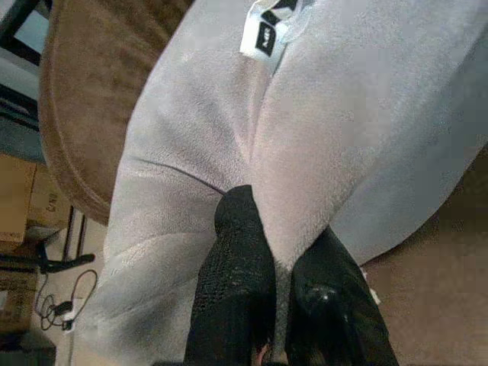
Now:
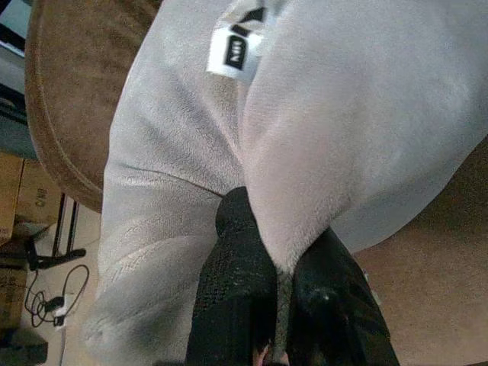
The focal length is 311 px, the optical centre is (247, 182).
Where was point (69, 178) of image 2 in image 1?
[79, 193]
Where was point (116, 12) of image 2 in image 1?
[126, 33]
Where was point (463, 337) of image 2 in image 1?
out of view
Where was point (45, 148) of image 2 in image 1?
[57, 165]
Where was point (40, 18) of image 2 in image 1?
[54, 40]
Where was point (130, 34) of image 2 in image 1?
[141, 55]
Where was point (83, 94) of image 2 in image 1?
[94, 113]
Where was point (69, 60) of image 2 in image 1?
[81, 80]
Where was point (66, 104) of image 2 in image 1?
[78, 122]
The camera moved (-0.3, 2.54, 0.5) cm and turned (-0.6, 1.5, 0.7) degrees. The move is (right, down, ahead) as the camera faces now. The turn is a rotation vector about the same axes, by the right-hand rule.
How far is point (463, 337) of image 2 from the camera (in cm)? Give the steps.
In image 1: out of view, so can't triangulate
Depth ≈ 32.1 cm
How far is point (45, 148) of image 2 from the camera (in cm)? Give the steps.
In image 1: (57, 165)
Lens distortion: small
With the camera's turn undone = (57, 165) rotated by (0.6, -1.5, -0.7) degrees = (45, 164)
Parallax in y = 164 - 148 = 16 px
Pixels from centre = 164 - 182 = -18 px
Depth = (focal length · move down - pixels from centre · move ahead) / parallax = (311 · 2.54 - (-18) · 0.5) / 16 = (789.94 - (-9)) / 16 = 798.94 / 16 = 49.9 cm
